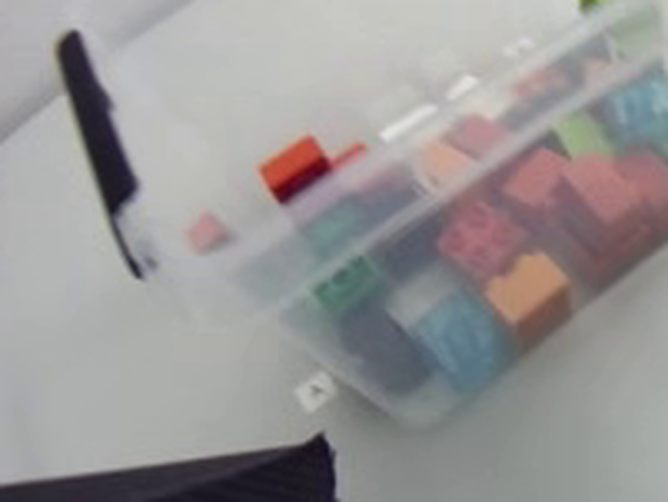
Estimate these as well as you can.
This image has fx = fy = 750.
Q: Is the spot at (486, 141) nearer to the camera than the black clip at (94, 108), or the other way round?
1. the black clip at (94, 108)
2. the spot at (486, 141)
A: 2. the spot at (486, 141)
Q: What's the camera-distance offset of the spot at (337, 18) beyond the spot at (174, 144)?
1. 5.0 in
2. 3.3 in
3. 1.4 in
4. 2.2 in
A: 4. 2.2 in
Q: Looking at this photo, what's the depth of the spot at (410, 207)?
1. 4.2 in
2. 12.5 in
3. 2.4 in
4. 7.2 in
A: 4. 7.2 in
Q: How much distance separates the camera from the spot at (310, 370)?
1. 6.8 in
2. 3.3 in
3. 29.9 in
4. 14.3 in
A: 4. 14.3 in
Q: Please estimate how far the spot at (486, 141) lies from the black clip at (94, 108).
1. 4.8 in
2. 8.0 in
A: 1. 4.8 in
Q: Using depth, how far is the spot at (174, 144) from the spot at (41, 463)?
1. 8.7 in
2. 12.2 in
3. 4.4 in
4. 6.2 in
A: 1. 8.7 in
